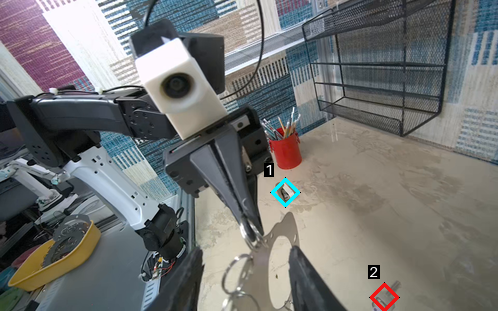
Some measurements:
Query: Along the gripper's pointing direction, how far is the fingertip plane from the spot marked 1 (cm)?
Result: 35.2 cm.
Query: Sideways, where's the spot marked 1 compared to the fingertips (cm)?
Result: 11.3 cm right.
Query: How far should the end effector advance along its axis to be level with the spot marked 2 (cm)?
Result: 9.5 cm.
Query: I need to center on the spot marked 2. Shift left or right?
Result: Right.
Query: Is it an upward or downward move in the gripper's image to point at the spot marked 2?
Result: Down.
